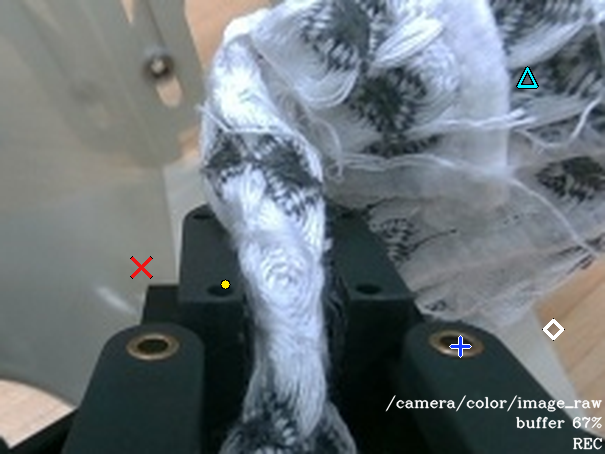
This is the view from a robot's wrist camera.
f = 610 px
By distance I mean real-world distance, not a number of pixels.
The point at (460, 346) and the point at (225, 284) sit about three centimetres from each other.
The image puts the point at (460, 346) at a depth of eight centimetres.
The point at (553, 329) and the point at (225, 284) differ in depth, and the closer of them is the point at (225, 284).
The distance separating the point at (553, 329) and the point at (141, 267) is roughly eleven centimetres.
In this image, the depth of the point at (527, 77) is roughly nine centimetres.
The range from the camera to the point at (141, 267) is eighteen centimetres.
